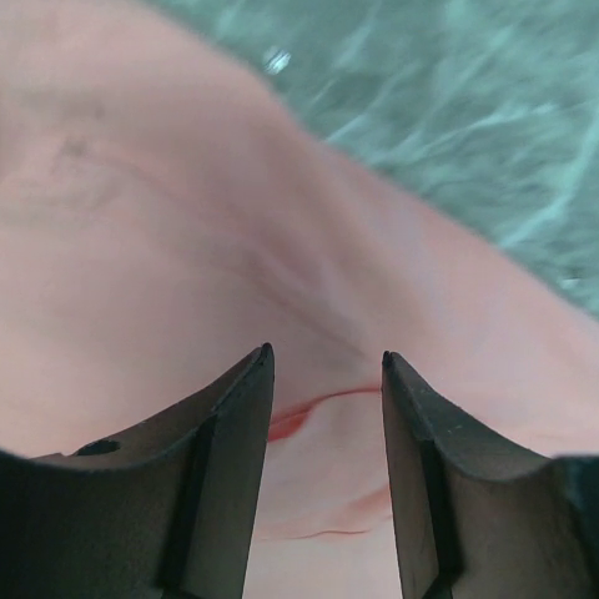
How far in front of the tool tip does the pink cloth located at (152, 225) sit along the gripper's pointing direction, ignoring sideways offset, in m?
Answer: 0.037 meters
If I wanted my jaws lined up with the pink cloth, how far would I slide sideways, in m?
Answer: left 0.057 meters
